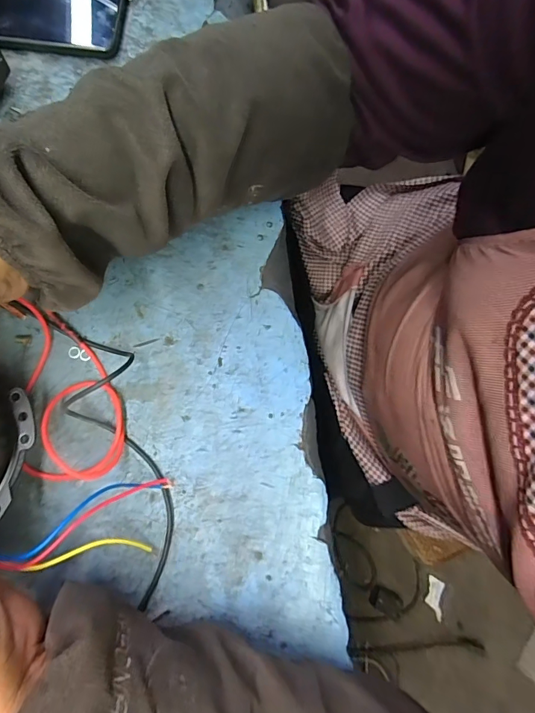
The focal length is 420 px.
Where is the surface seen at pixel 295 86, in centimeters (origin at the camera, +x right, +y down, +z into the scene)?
(1.5, -15.0, 21.0)

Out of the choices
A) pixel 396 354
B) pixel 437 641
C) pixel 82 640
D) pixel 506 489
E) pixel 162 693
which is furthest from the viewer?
pixel 437 641

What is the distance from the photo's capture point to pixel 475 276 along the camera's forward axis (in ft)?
0.927

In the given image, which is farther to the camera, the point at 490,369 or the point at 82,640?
the point at 490,369

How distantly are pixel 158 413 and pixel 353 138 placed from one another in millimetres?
218

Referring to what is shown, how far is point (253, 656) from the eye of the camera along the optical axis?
0.808 ft

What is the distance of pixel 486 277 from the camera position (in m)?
0.273

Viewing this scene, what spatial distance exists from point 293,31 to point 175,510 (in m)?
0.294

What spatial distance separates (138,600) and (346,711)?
0.116 m

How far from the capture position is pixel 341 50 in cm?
21.8

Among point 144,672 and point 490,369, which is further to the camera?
point 490,369

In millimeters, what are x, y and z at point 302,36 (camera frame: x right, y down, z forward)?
(19, -183, 211)

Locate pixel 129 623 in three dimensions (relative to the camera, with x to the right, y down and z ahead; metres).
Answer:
(-0.073, 0.126, 0.226)

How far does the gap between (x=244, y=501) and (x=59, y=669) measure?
129 mm

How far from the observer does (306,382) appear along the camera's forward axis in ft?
0.952

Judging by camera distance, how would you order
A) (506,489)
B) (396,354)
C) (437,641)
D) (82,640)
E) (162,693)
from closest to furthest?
(82,640), (162,693), (506,489), (396,354), (437,641)

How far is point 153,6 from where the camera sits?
0.287m

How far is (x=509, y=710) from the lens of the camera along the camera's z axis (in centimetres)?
113.8

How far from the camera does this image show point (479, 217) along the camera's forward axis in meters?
0.269

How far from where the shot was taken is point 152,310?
277mm

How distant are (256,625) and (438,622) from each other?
102.0 centimetres

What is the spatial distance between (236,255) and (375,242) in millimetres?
296

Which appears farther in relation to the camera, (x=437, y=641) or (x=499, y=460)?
(x=437, y=641)
